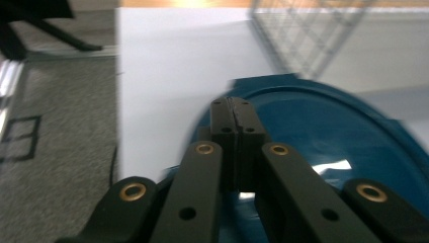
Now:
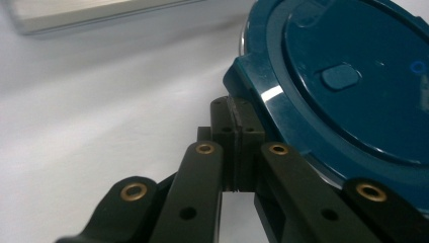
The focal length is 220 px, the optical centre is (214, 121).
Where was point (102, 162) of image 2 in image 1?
hidden
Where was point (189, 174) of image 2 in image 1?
on the gripper
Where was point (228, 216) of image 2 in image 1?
out of view
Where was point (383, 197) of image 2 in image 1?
on the gripper
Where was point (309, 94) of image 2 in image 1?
out of view
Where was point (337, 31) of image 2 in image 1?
out of view
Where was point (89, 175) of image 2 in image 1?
hidden
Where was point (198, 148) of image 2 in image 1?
on the gripper
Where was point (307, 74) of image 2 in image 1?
out of view
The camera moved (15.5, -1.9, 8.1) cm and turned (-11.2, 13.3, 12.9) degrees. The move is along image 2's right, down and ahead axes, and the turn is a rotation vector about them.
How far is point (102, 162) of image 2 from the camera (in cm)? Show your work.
Match in image 1: hidden, so can't triangulate
Estimated depth ≈ 12.9 cm
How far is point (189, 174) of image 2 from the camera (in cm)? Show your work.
Match in image 1: it moves with the camera, so can't triangulate
Estimated depth ≈ 6.6 cm
